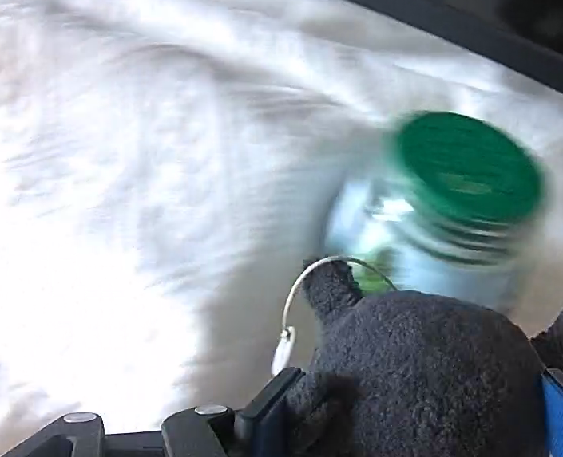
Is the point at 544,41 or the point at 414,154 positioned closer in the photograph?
the point at 414,154

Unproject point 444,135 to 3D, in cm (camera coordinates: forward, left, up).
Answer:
(21.9, -6.1, 3.6)

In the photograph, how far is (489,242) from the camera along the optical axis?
0.653 ft

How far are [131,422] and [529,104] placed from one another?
0.25m

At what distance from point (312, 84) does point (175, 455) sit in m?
0.22

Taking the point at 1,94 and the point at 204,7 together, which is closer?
the point at 1,94

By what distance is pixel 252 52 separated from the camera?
0.29 metres

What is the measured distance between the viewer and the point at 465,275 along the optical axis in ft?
0.67

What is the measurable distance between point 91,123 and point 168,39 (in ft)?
0.22

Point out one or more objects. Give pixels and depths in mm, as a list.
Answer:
- white cloth (17, 188): 232 mm
- black plush toy (425, 356): 119 mm
- green-lidded jar (457, 188): 200 mm

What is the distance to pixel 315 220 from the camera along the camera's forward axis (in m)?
0.24

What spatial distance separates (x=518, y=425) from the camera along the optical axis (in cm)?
10.8

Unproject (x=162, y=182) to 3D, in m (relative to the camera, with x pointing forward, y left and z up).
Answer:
(0.236, 0.048, 0.018)

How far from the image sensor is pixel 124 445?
0.09 meters

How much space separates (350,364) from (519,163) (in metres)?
0.13

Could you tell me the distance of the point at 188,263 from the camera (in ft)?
0.71

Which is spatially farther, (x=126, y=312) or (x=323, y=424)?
(x=126, y=312)

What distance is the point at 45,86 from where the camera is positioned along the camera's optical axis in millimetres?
255
